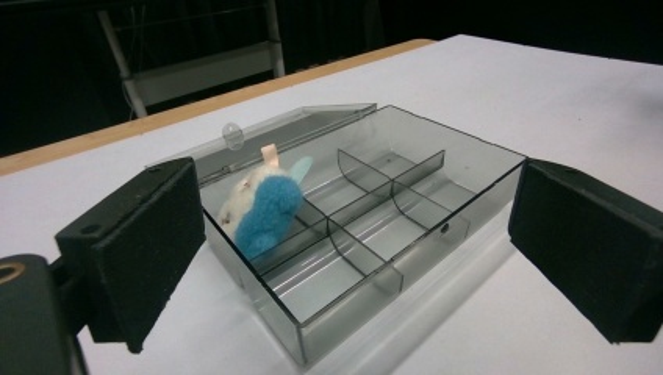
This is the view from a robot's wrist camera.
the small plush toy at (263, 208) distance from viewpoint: 19.6 cm
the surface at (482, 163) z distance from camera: 24.5 cm
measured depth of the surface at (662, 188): 25.5 cm
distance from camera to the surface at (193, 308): 19.2 cm
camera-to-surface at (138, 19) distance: 161.4 cm
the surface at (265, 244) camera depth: 19.3 cm
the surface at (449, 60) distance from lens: 54.3 cm
